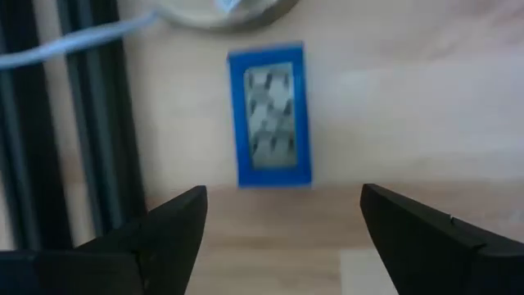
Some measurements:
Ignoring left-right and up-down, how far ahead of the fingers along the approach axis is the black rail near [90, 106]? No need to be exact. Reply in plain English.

Along the tool axis, the black rail near [90, 106] sits beyond the tool tip by 5 cm.

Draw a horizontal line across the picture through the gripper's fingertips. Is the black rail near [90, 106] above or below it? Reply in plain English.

The black rail near [90, 106] appears above the gripper's fingertips in the picture.

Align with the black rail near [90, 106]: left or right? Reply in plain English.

Measured against the claw, the black rail near [90, 106] lies left.

